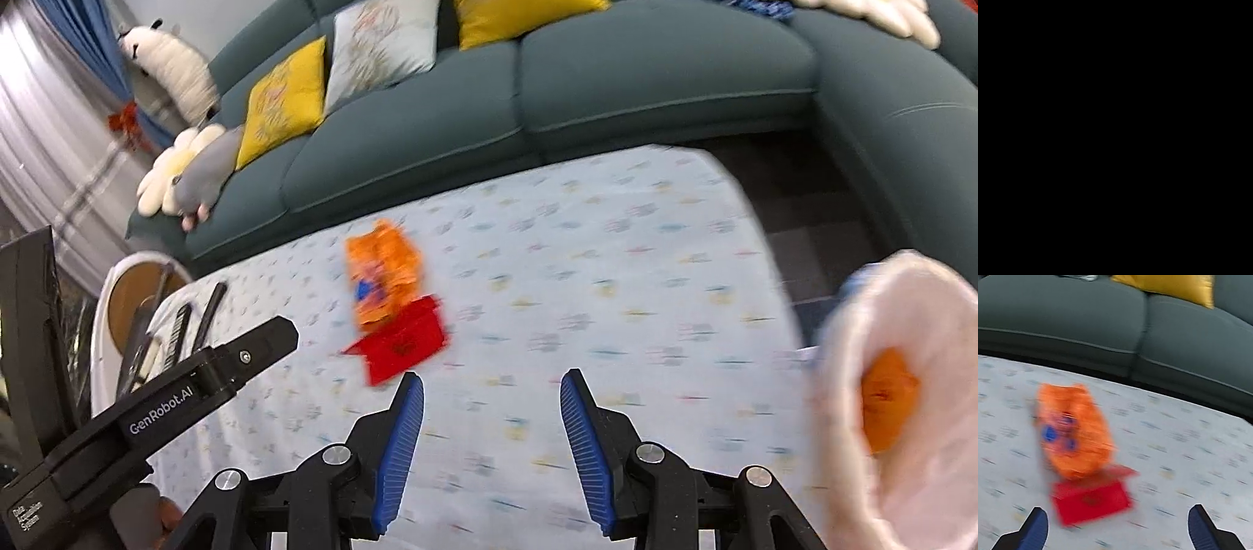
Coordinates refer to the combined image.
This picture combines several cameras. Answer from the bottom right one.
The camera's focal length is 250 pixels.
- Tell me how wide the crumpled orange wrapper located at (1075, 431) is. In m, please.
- 0.090 metres.
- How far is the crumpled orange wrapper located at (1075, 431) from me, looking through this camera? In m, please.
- 0.316 metres.
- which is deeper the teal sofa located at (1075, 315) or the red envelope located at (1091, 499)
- The teal sofa.
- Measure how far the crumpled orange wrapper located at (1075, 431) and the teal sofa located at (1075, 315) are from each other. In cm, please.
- 51.7 centimetres.
